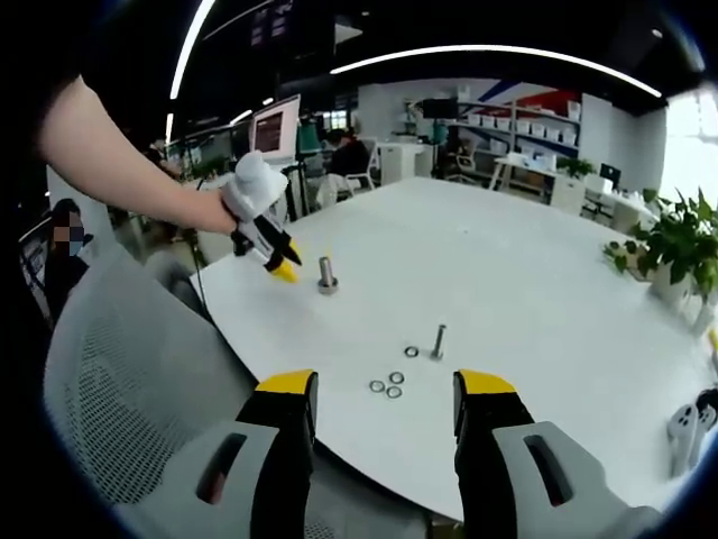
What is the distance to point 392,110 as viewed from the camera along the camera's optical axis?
5.26m

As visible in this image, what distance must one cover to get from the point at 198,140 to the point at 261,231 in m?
5.94

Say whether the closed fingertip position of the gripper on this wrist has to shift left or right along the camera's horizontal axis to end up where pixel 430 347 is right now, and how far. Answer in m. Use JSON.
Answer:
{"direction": "right", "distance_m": 0.064}

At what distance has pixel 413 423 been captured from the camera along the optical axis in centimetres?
21.9

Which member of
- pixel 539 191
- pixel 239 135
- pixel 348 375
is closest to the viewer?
pixel 348 375

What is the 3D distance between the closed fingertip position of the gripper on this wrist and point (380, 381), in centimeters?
16.6

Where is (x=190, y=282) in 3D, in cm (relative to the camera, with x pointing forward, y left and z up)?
(47.6, 48.3, -3.8)

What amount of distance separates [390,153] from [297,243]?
3428 millimetres

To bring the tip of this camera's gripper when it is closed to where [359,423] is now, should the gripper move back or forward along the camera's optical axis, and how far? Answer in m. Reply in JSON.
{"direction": "forward", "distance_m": 0.094}

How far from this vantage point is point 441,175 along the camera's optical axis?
4215 millimetres

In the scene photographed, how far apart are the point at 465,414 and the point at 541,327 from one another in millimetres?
345

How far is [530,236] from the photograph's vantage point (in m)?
0.60

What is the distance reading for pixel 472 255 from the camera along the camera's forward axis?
51.6cm

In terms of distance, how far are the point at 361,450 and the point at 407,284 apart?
0.988ft

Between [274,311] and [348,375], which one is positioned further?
[274,311]

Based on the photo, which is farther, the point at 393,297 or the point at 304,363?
the point at 393,297

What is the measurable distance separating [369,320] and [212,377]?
0.855 feet

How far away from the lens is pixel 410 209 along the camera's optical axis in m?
0.79

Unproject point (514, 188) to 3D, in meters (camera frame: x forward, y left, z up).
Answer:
(4.126, -2.865, 1.649)

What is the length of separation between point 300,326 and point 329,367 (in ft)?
0.32

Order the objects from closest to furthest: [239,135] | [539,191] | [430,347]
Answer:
[430,347]
[539,191]
[239,135]

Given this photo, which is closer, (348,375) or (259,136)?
(348,375)

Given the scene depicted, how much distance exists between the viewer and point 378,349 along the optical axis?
314mm

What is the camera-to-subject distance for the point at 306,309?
0.39 meters

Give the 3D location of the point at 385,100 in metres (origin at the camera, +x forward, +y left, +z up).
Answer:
(5.208, -0.247, 4.469)

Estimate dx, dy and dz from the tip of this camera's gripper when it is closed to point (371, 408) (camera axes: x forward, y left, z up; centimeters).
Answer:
(11.2, 1.6, -10.7)

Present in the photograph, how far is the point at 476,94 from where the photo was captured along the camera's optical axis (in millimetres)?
4067
